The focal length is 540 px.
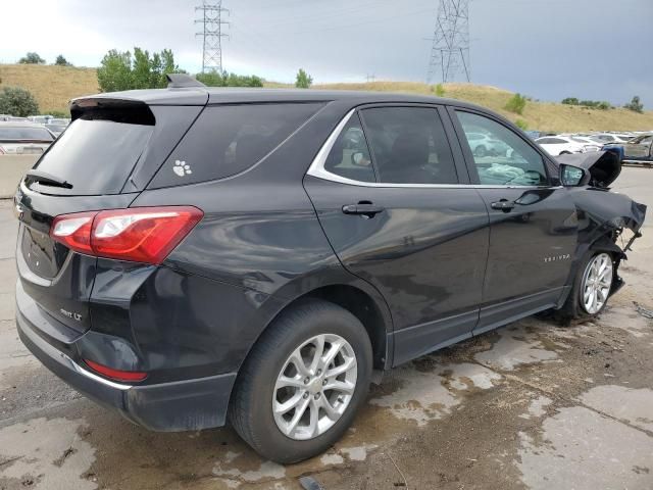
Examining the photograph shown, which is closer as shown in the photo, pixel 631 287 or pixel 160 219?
pixel 160 219

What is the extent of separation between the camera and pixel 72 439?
2.87 meters

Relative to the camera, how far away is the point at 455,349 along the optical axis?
13.5 ft

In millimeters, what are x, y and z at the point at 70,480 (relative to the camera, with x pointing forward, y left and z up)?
(2533, 1198, -1103)

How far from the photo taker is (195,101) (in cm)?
242

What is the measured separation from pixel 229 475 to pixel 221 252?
1.14 meters

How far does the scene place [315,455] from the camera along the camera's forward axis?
2730 millimetres

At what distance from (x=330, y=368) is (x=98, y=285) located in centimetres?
119

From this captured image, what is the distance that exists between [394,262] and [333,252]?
17.1 inches

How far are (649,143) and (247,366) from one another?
90.4 feet

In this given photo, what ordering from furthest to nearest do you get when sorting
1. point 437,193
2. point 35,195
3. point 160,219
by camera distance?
point 437,193 → point 35,195 → point 160,219

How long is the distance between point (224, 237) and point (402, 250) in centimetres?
102

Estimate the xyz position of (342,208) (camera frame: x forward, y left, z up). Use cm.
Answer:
(261, -8, 18)

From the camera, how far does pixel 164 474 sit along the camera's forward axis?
2598 millimetres

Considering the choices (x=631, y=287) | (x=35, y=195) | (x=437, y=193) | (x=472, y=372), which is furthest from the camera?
(x=631, y=287)

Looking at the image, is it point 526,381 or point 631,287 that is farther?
point 631,287

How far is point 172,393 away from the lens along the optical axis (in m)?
2.20

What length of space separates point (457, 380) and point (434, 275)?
969 mm

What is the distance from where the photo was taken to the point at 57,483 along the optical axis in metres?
2.51

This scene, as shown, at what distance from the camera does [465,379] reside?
144 inches

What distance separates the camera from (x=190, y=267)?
2.14m

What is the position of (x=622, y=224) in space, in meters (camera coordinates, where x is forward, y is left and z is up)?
(4.62, -2.53, 0.18)

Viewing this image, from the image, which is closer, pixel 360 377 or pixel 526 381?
pixel 360 377
